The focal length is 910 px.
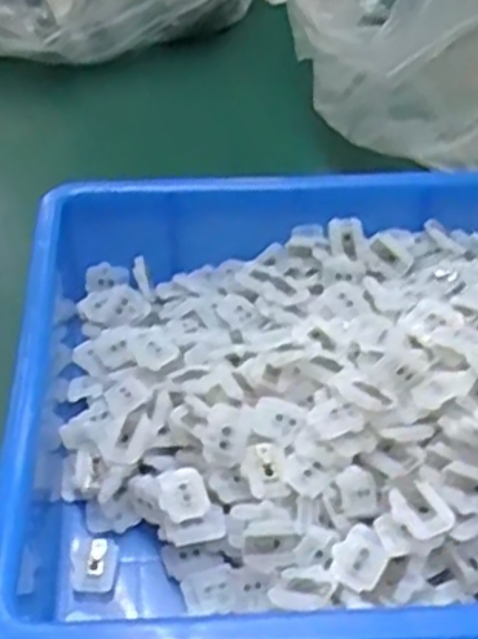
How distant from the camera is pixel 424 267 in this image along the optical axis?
43.8 centimetres

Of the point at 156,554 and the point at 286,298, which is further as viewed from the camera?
the point at 286,298

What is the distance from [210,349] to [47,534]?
0.336 feet

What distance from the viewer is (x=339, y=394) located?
1.111 feet

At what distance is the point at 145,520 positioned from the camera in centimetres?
35.5

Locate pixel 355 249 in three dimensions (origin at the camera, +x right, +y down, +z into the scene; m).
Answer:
(0.054, -0.033, 0.431)

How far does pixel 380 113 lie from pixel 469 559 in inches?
13.86

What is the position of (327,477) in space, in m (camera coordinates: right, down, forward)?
(0.032, 0.057, 0.329)

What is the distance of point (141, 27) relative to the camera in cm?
67.6

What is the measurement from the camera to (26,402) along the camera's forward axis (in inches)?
12.52

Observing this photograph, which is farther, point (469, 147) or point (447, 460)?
point (469, 147)

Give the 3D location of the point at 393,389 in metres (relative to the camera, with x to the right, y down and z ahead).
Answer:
(0.056, 0.026, 0.336)

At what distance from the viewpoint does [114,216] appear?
437mm

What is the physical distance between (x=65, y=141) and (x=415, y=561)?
0.425 metres

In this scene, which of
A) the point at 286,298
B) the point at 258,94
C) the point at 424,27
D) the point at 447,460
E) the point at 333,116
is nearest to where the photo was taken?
the point at 447,460

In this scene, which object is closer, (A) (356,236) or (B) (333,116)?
(A) (356,236)

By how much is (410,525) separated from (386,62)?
0.292 m

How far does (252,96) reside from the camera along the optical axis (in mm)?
718

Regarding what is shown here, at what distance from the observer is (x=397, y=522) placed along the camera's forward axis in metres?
0.313

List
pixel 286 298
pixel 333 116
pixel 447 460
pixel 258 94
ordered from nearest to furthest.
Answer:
pixel 447 460 → pixel 286 298 → pixel 333 116 → pixel 258 94

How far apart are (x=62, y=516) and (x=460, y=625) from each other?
0.166 m

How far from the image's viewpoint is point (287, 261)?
1.467ft
